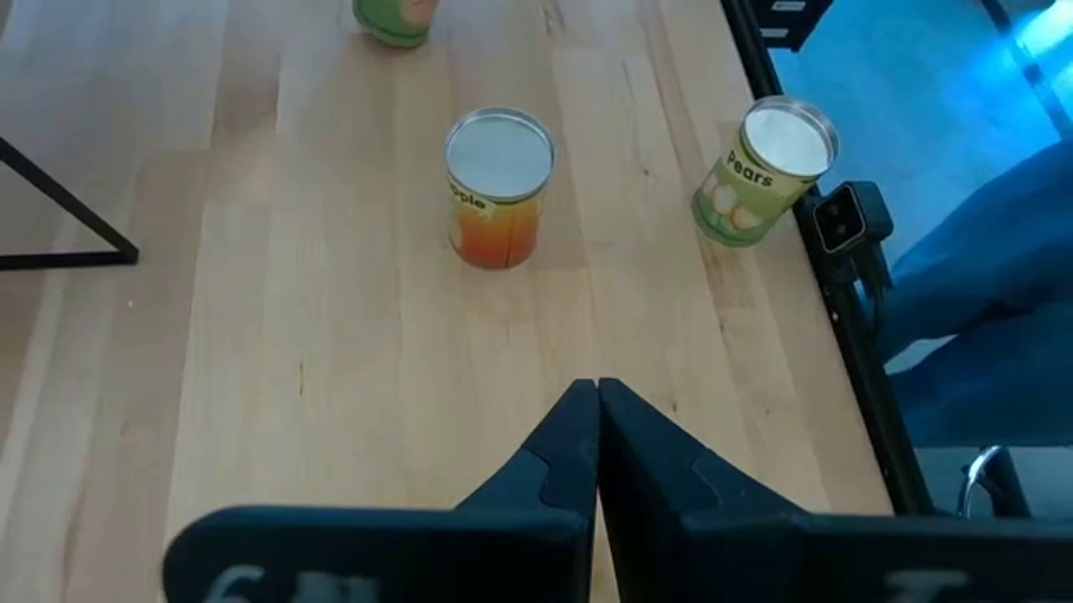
Q: When the orange can near (497, 148) is moved to the green can near (780, 156), does it go right or left in the photo?
A: right
Q: Is the green can near (780, 156) narrow enough to fit in a gripper that opens to 8.1 centimetres?
A: yes
Q: Is the measured width of the orange can near (497, 148) above 2 centimetres?
A: yes
